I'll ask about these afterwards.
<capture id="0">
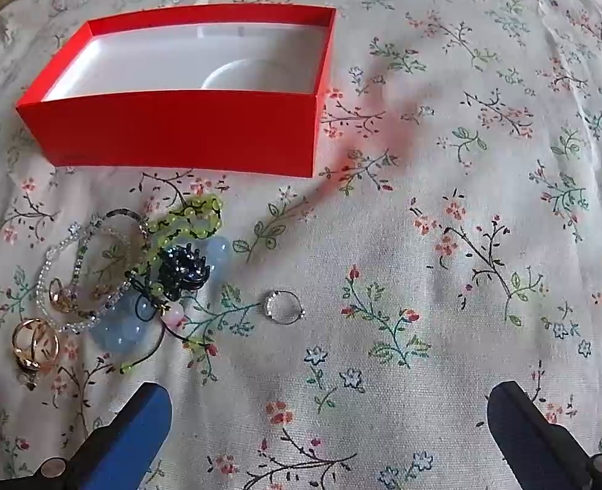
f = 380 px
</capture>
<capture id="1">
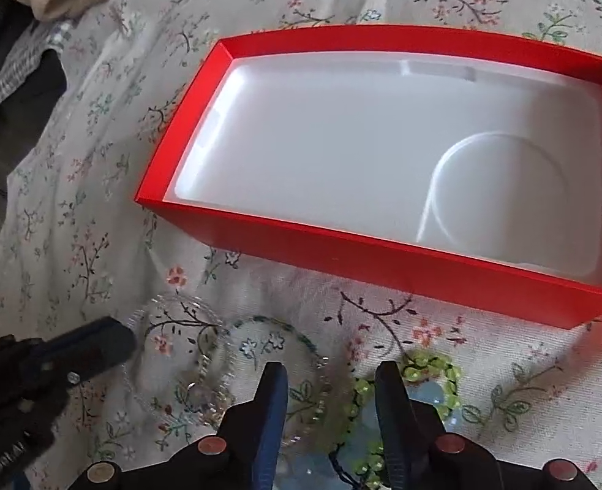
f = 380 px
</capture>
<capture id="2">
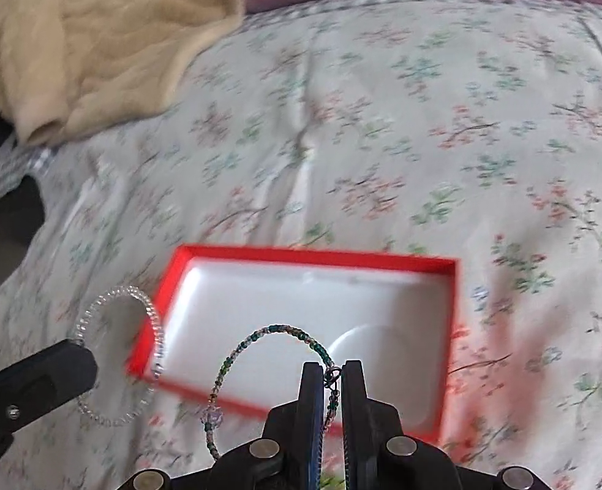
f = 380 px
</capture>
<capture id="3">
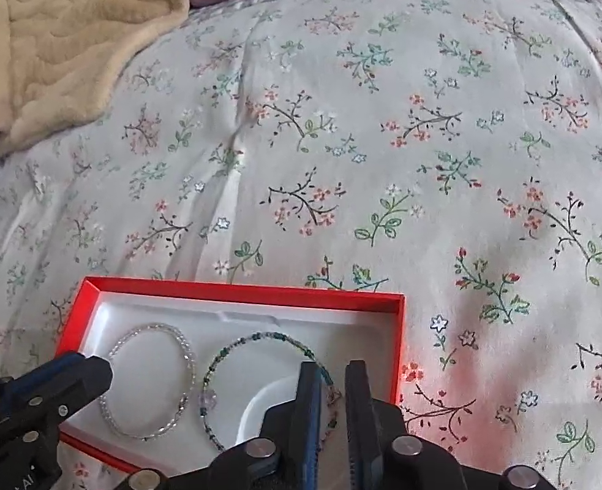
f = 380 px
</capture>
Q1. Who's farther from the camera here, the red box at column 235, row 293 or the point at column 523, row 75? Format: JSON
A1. {"result": "point at column 523, row 75"}

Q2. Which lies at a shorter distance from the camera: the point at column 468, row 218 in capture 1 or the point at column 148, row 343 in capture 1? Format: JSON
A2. {"result": "point at column 468, row 218 in capture 1"}

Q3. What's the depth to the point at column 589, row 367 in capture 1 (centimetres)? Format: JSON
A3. {"result_cm": 10.7}

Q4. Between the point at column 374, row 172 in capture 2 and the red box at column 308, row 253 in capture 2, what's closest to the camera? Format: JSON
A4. {"result": "red box at column 308, row 253 in capture 2"}

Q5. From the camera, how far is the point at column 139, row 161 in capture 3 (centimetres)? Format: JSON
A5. {"result_cm": 34.7}

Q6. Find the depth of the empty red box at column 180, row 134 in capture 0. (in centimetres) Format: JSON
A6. {"result_cm": 18.2}

